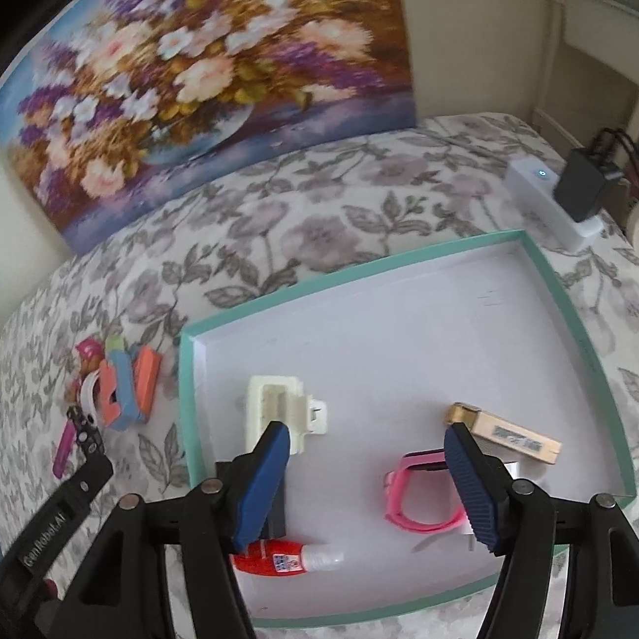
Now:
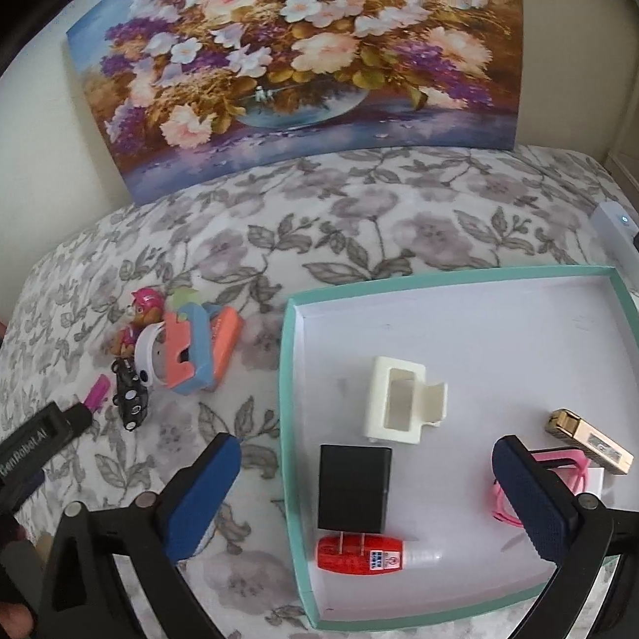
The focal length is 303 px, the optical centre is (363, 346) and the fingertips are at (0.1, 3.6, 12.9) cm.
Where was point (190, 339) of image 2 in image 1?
[116, 382]
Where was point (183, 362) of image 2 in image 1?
[113, 402]
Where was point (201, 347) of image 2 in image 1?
[124, 388]
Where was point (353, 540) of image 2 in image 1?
[257, 545]
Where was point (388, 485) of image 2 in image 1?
[286, 492]
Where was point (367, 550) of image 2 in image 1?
[269, 554]
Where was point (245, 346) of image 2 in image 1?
[165, 379]
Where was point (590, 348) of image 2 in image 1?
[500, 325]
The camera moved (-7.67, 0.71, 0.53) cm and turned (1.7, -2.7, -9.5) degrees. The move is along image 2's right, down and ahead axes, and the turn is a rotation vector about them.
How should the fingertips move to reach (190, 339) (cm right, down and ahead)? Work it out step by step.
Match in image 1: (116, 382)
Lens distortion: too large to triangulate
Depth by eye ≈ 19.7 cm
Right of the camera ≈ -12.8 cm
Down from the camera ≈ -0.5 cm
Offset = (right, down, depth) - fingertips = (-12.8, -0.5, 19.7) - (0.1, 3.6, 12.9) = (-12.9, -4.1, 6.8) cm
If I closed now, would that point be between the fingertips? no
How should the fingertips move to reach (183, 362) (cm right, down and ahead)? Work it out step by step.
Match in image 1: (113, 402)
Lens distortion: too large to triangulate
Depth by eye ≈ 19.0 cm
Right of the camera ≈ -12.9 cm
Down from the camera ≈ 1.1 cm
Offset = (right, down, depth) - fingertips = (-12.9, 1.1, 19.0) - (0.1, 3.6, 12.9) = (-13.0, -2.5, 6.1) cm
If I closed now, would that point be between the fingertips? no
